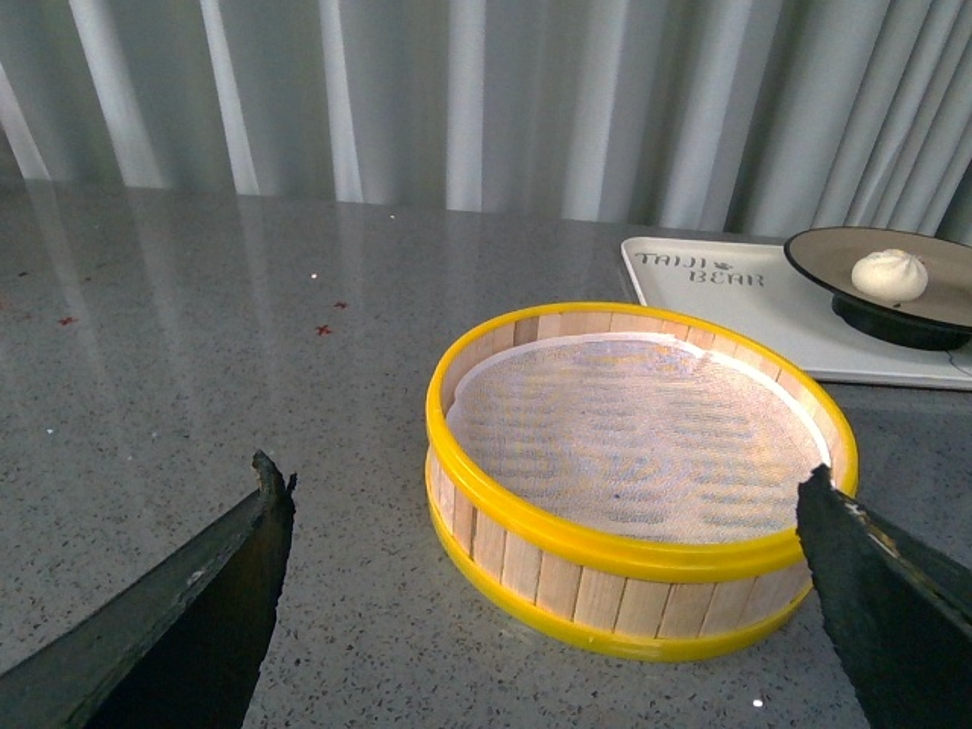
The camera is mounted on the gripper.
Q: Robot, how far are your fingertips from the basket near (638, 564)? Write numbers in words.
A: six inches
